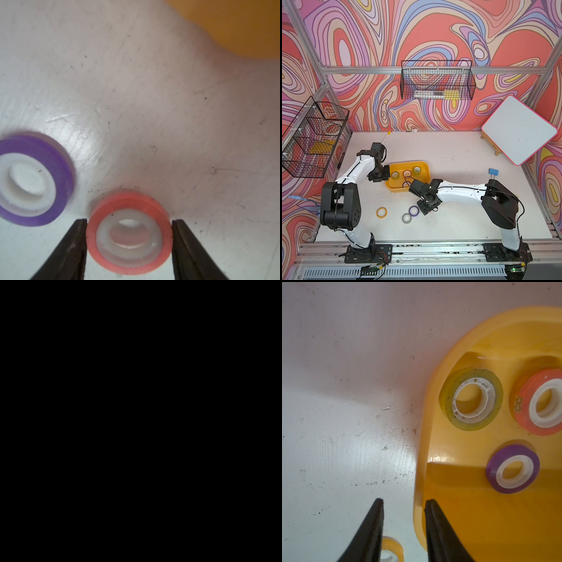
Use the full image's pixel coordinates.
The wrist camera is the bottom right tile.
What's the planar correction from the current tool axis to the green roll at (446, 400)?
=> 3.6 centimetres right and 4.3 centimetres up.
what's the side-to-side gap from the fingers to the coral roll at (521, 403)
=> 10.1 centimetres right.
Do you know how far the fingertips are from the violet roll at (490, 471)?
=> 11.6 centimetres.
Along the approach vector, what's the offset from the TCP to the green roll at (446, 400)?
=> 6.2 centimetres.
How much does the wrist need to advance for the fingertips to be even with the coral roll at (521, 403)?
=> 6.4 centimetres.
